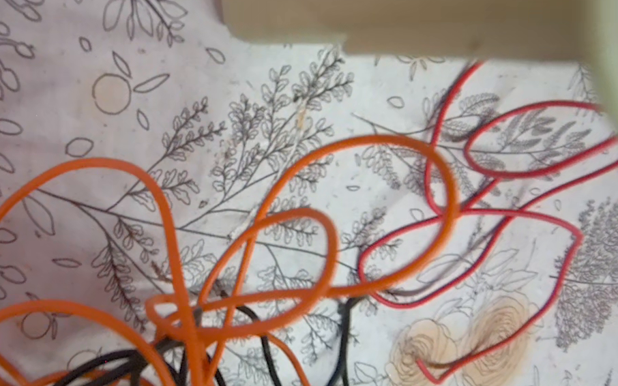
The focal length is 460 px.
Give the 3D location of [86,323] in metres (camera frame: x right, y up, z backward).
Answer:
(-0.055, -0.031, -0.105)

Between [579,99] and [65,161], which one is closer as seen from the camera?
[65,161]

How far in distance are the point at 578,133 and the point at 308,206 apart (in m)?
0.123

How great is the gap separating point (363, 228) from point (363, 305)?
0.025 m

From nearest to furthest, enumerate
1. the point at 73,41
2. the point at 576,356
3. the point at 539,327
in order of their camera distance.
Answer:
the point at 73,41 → the point at 539,327 → the point at 576,356

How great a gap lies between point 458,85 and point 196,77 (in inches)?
3.55

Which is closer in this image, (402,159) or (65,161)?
(65,161)

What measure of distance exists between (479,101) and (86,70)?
12.8 cm

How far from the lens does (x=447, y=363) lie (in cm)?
19.4

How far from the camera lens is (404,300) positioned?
0.567 ft

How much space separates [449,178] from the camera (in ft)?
0.453

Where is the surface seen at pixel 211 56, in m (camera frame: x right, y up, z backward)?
(-0.025, 0.032, -0.110)

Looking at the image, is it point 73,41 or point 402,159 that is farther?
point 402,159

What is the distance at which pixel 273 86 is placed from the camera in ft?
0.401

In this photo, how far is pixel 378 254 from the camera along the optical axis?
160 mm

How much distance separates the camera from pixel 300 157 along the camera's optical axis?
0.429 feet

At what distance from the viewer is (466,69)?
0.163m

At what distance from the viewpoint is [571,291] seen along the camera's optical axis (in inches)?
9.08

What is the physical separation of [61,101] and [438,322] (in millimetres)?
149

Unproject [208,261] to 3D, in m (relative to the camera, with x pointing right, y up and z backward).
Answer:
(-0.028, -0.018, -0.123)

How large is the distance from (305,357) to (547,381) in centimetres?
13.4

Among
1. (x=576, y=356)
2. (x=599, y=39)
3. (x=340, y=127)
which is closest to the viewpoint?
(x=599, y=39)

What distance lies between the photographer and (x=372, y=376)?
0.563 feet
